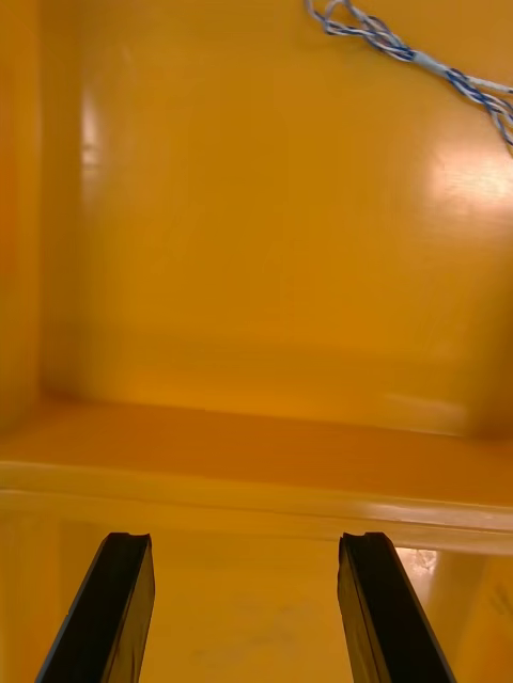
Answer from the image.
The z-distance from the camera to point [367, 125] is 22.1 cm.
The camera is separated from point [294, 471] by 21.6 cm.
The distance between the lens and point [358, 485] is 21.2 cm.
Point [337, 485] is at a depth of 21.1 cm.
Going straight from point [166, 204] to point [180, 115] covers 4.5 cm.
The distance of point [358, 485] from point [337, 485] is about 1.1 cm.
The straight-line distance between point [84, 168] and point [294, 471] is 19.4 cm.
